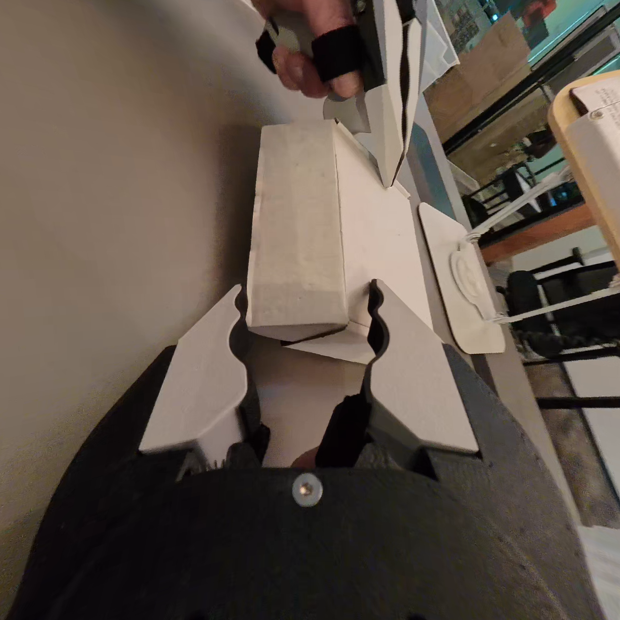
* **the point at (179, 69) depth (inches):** 8
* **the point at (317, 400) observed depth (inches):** 7
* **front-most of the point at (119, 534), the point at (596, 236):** point at (119, 534)
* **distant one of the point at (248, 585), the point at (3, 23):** point at (3, 23)
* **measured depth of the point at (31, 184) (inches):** 5
